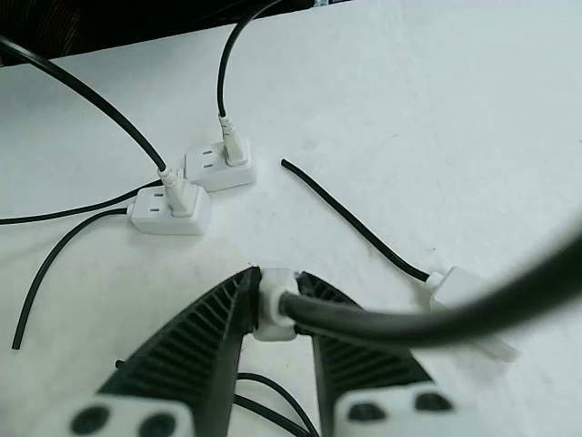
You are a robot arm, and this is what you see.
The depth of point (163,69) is 14.3 in.
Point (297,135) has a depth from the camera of 12.0 in.
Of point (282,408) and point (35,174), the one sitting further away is point (35,174).
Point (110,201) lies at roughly 11.7 in from the camera.
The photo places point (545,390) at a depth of 8.1 in.
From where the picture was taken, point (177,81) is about 13.9 in away.
